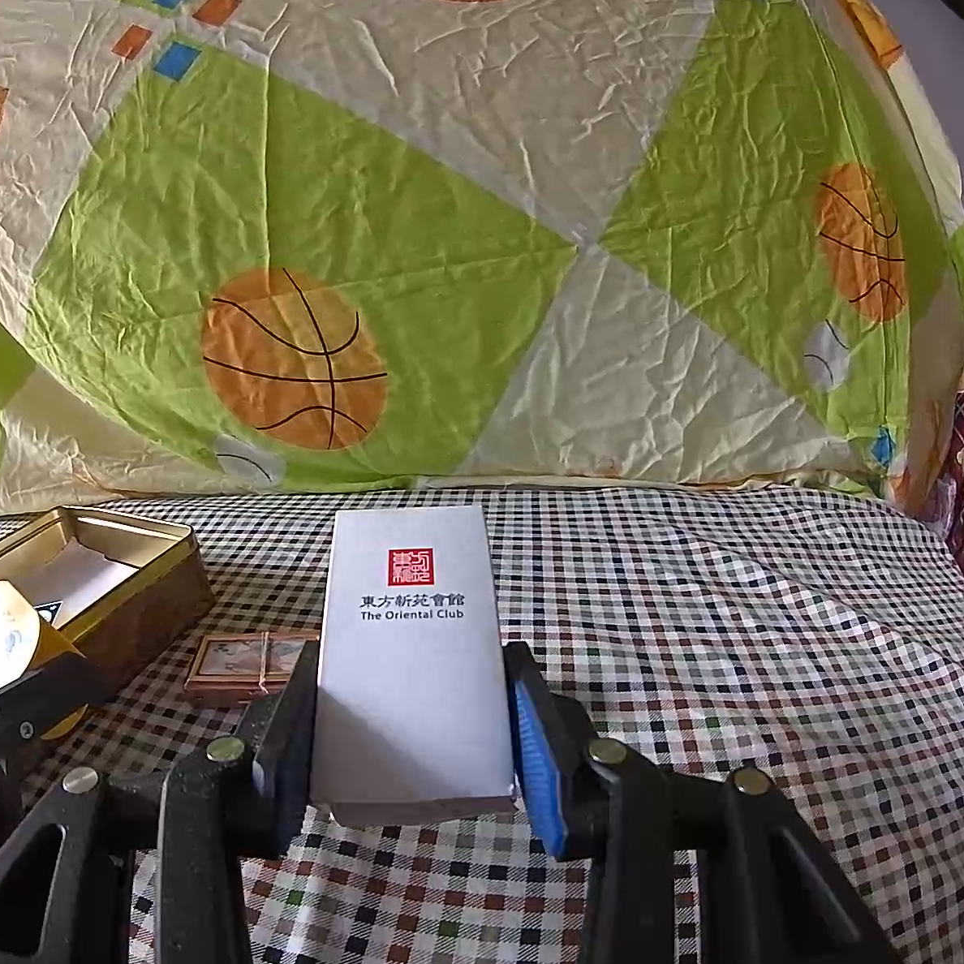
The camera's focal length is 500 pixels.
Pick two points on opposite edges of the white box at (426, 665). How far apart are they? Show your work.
Physical size ≈ 3.9 cm
Opposite edges: (320, 670), (501, 662)
Apparent size = √((501 − 320)² + (670 − 662)²) = 181 px
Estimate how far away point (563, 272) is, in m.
0.332
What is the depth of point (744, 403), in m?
0.356
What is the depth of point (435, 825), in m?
0.162
